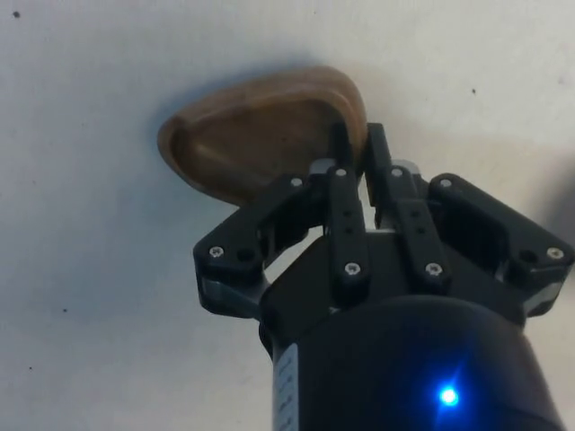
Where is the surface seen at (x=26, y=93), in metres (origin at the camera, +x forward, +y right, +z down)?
(0.264, -0.126, -0.063)

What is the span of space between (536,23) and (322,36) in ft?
0.31

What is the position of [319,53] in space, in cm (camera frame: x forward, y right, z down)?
(25.3, 1.4, -7.9)

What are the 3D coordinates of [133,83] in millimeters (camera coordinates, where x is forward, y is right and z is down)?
(262, -74, -68)

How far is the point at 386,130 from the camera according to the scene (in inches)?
10.92

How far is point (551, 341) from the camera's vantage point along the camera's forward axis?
0.38 m

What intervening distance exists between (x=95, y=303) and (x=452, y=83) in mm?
249

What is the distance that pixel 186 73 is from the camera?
0.26 metres

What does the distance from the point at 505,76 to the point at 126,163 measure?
0.19 metres

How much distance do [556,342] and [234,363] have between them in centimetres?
22.4

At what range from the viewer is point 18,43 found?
24.9 centimetres

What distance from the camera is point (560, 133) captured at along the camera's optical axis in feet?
0.91

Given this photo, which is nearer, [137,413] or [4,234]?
[4,234]

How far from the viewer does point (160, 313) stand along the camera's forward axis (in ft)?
1.18

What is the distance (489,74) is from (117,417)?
35.7 centimetres

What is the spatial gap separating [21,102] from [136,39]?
0.07m

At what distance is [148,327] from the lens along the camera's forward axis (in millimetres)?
366

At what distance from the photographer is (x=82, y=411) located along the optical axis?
42.1cm

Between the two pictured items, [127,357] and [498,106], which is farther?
[127,357]

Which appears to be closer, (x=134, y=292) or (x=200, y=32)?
(x=200, y=32)

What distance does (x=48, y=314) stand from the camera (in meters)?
0.36
